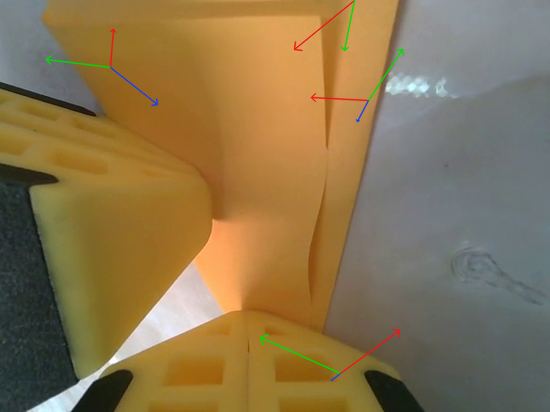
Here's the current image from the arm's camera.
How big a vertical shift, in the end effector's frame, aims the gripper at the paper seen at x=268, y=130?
Up by 2.0 in.

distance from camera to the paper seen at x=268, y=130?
About 2.9 in.

